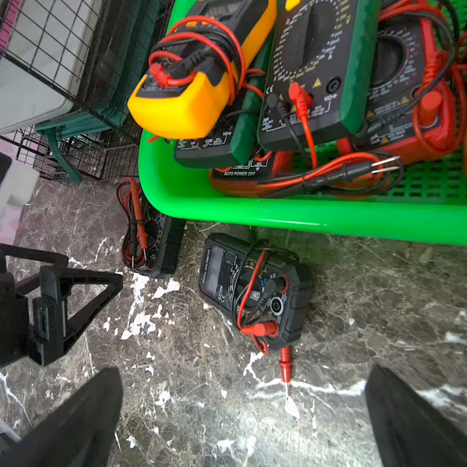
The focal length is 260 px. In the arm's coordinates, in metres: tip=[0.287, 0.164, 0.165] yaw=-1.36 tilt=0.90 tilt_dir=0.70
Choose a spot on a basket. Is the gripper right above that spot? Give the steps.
Basket: at (398, 227)
Where the gripper would land: (337, 349)
Error right in the picture: about 0.056 m
Error up in the picture: about 0.063 m
Picture right, in the arm's axes = (cos(yaw), sin(yaw)) = (cos(-1.36), sin(-1.36)) = (0.209, -0.978)
Picture up, in the arm's axes = (-sin(yaw), cos(yaw)) = (0.978, 0.209)
Move = error right * picture right + error up * picture up = 0.056 * (0.209, -0.978) + 0.063 * (0.978, 0.209) = (0.073, -0.042) m
Target = tip + move = (0.287, 0.164) + (0.073, -0.042) = (0.360, 0.122) m
Distance to move = sqrt(0.073^2 + (-0.042)^2) = 0.084 m
Lined up (within 0.02 m)? 0.084 >= 0.02, so no
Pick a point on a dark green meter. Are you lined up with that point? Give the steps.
Dark green meter: at (313, 69)
Where the gripper would land: (337, 349)
Error right in the picture: about 0.023 m, after correcting for the viewing angle (in raw pixels, the point is left of the landing spot)
Error up in the picture: about 0.172 m
Picture right, in the arm's axes = (cos(yaw), sin(yaw)) = (cos(-1.36), sin(-1.36)) = (0.209, -0.978)
Picture up, in the arm's axes = (-sin(yaw), cos(yaw)) = (0.978, 0.209)
Move = error right * picture right + error up * picture up = 0.023 * (0.209, -0.978) + 0.172 * (0.978, 0.209) = (0.173, 0.013) m
Target = tip + move = (0.287, 0.164) + (0.173, 0.013) = (0.460, 0.177) m
Distance to move = sqrt(0.173^2 + 0.013^2) = 0.173 m
Lined up (within 0.02 m)? 0.173 >= 0.02, so no
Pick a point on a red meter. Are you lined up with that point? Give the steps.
Red meter: at (433, 129)
Where the gripper would land: (337, 349)
Error right in the picture: about 0.086 m
Error up in the picture: about 0.132 m
Picture right, in the arm's axes = (cos(yaw), sin(yaw)) = (cos(-1.36), sin(-1.36)) = (0.209, -0.978)
Picture up, in the arm's axes = (-sin(yaw), cos(yaw)) = (0.978, 0.209)
Move = error right * picture right + error up * picture up = 0.086 * (0.209, -0.978) + 0.132 * (0.978, 0.209) = (0.147, -0.057) m
Target = tip + move = (0.287, 0.164) + (0.147, -0.057) = (0.434, 0.107) m
Distance to move = sqrt(0.147^2 + (-0.057)^2) = 0.158 m
Lined up (within 0.02 m)? 0.158 >= 0.02, so no
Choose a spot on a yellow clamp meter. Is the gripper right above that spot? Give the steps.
Yellow clamp meter: at (195, 93)
Where the gripper would land: (337, 349)
Error right in the picture: about -0.043 m
Error up in the picture: about 0.150 m
Picture right, in the arm's axes = (cos(yaw), sin(yaw)) = (cos(-1.36), sin(-1.36)) = (0.209, -0.978)
Picture up, in the arm's axes = (-sin(yaw), cos(yaw)) = (0.978, 0.209)
Move = error right * picture right + error up * picture up = -0.043 * (0.209, -0.978) + 0.150 * (0.978, 0.209) = (0.138, 0.073) m
Target = tip + move = (0.287, 0.164) + (0.138, 0.073) = (0.425, 0.237) m
Distance to move = sqrt(0.138^2 + 0.073^2) = 0.156 m
Lined up (within 0.02 m)? 0.156 >= 0.02, so no
